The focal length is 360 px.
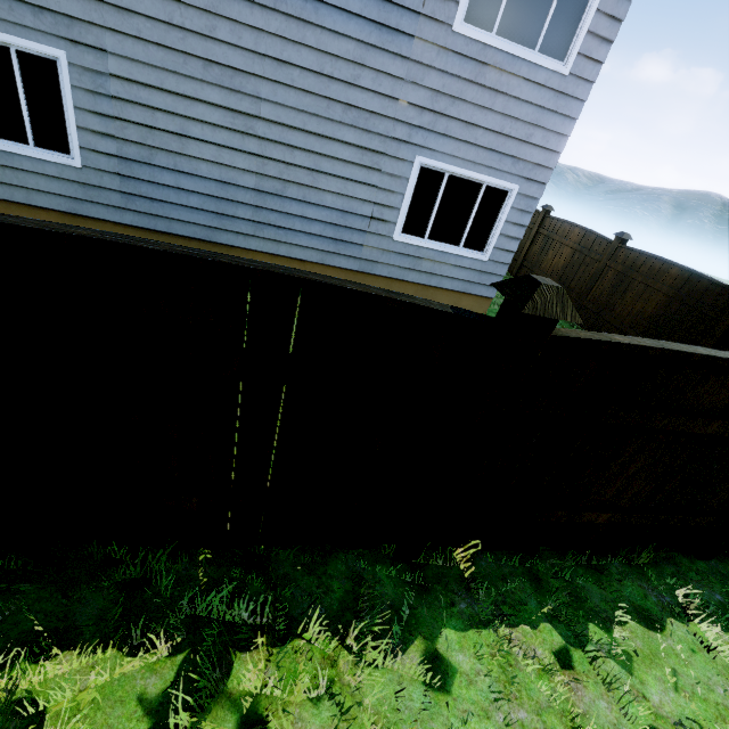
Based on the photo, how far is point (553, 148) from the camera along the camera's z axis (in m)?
6.27

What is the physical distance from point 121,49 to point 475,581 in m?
7.46

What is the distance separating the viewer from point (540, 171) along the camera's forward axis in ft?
21.2

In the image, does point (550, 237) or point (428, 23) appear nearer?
point (428, 23)

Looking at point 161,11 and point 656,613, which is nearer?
point 656,613

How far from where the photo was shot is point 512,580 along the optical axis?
9.51ft

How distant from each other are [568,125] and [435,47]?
2596 millimetres

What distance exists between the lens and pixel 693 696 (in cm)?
251

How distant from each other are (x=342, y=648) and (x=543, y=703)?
130cm

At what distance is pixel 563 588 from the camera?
2.89 meters

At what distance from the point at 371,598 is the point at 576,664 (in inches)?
57.8

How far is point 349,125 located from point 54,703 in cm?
677

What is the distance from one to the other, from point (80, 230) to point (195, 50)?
5388 millimetres

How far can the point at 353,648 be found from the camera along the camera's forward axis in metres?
2.24

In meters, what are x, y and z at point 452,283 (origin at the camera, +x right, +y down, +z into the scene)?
(1.80, -1.66, 7.43)

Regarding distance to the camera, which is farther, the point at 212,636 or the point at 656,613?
the point at 656,613

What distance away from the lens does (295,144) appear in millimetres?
5727

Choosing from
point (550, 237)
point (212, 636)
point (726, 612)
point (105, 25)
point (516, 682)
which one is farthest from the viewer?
point (550, 237)

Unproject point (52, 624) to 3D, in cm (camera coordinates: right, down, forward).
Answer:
(-167, 139, 195)

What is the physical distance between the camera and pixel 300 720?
1.92 meters

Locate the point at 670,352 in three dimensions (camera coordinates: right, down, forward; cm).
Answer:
(170, -7, 203)

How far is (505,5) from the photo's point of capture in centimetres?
519

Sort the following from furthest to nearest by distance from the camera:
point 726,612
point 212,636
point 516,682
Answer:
point 726,612 → point 516,682 → point 212,636
